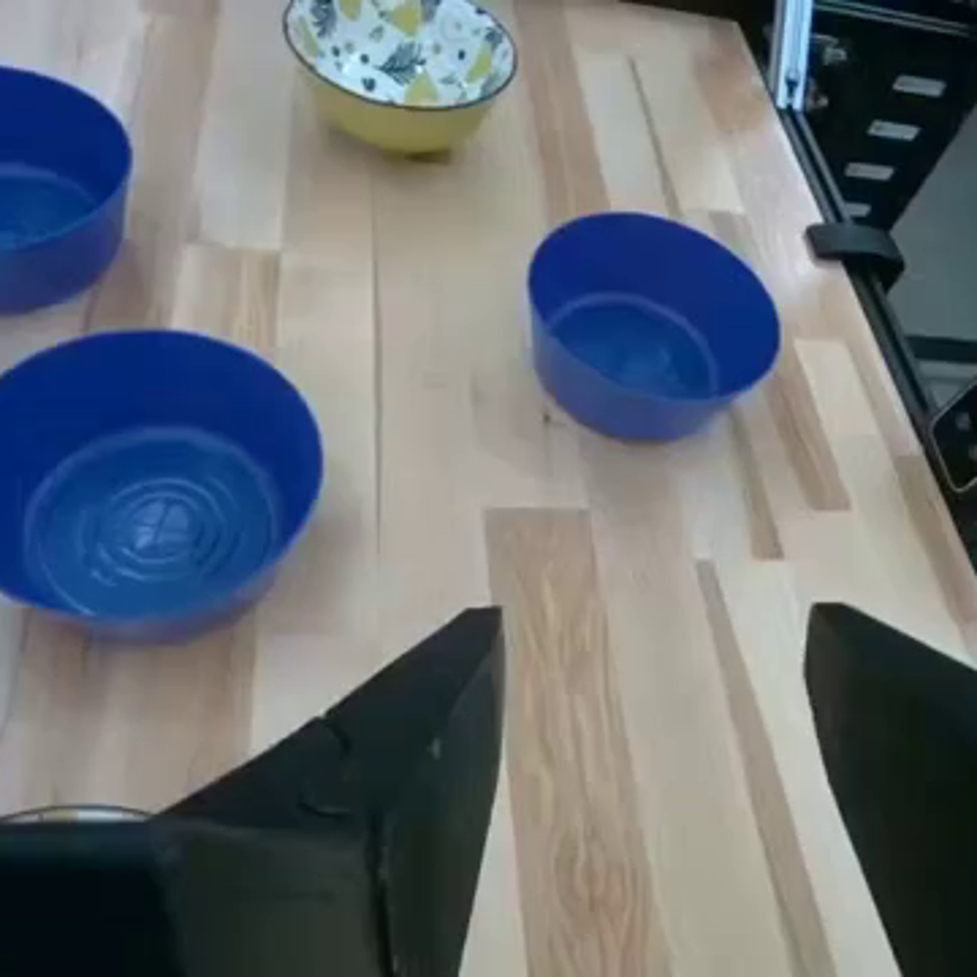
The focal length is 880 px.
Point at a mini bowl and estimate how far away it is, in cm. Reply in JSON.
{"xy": [128, 460], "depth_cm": 34.1}
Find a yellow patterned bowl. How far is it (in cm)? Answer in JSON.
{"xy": [405, 58], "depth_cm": 49.9}
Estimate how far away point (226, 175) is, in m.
0.454
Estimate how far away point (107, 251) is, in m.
0.387
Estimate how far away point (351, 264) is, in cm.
43.9
